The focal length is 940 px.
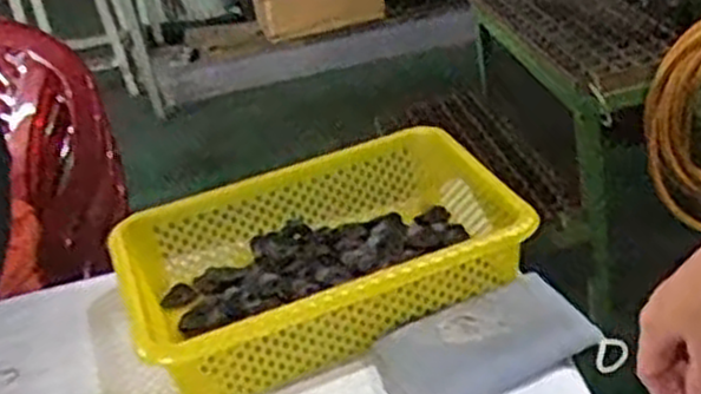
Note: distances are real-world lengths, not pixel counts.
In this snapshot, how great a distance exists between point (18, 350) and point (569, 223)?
2.962 feet

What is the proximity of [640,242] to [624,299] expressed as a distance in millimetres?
102

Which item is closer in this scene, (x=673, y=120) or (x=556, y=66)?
(x=673, y=120)

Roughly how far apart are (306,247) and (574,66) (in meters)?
1.39

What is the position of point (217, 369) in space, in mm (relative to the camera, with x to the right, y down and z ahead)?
(-105, 138, 776)

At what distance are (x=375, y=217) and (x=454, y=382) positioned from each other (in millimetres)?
295

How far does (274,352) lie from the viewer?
793 mm

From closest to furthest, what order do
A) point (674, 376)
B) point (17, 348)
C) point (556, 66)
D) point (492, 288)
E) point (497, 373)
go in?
point (674, 376) < point (497, 373) < point (492, 288) < point (17, 348) < point (556, 66)

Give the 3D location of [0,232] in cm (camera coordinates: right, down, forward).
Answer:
(-43.2, 4.4, 123.7)

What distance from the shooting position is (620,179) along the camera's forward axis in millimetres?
1549

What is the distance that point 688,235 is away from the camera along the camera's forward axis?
1606mm

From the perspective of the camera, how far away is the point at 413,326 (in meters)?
0.82

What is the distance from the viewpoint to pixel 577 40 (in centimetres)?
218.3

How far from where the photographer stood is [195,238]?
982 millimetres

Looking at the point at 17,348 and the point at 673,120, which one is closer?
the point at 17,348

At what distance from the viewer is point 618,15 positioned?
7.374ft

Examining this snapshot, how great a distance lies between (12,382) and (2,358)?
0.05 meters

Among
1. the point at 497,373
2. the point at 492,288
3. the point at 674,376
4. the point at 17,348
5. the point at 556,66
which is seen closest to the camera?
the point at 674,376

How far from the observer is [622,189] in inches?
61.31

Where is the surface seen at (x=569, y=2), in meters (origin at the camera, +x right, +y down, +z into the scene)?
(0.527, -0.469, 2.223)

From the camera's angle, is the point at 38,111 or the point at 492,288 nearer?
the point at 492,288

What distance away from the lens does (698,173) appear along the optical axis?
1.52 metres

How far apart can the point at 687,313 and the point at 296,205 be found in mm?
541
